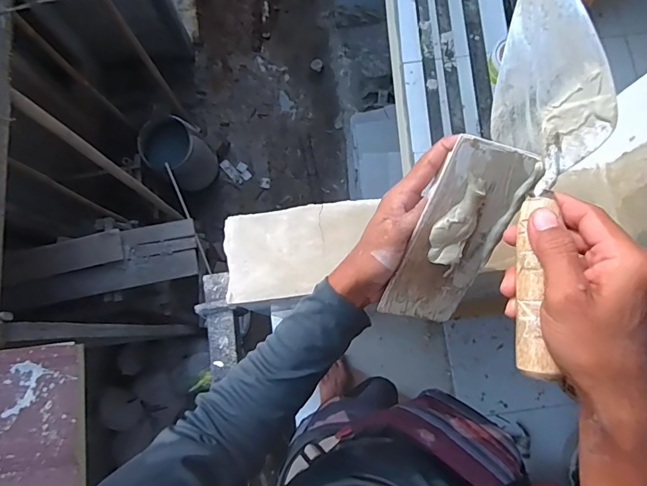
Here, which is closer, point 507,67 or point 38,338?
point 507,67

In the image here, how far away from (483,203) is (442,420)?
340mm

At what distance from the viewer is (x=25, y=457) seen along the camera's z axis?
3.979ft

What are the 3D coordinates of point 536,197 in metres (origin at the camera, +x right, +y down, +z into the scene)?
(0.158, -0.034, 0.324)

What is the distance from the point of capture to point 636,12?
178.7cm

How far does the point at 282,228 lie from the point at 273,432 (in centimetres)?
21.0

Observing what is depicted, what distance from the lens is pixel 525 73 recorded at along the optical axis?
362mm

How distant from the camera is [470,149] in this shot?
1.117 feet

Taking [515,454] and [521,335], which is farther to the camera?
[515,454]

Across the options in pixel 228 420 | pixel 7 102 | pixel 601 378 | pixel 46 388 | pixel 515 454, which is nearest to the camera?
pixel 601 378

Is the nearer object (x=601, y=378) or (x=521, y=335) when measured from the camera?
(x=601, y=378)

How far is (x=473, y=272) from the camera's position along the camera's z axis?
1.341ft

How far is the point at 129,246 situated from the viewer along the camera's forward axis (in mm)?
2664

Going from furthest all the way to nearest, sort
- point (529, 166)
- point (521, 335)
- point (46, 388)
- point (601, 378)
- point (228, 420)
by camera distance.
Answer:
point (46, 388)
point (228, 420)
point (529, 166)
point (521, 335)
point (601, 378)

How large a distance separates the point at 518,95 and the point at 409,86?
1.50 meters

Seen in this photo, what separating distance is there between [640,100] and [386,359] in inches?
43.31

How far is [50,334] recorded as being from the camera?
1.92 m

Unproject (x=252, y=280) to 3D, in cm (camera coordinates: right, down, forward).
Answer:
(-7.9, 4.1, 48.5)

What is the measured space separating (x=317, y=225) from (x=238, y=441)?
231mm

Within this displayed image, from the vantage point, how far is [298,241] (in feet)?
1.60

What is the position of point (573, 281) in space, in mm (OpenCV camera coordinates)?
(157, 24, 276)

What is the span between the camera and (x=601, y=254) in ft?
0.94

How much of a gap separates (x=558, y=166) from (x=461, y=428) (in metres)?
0.38
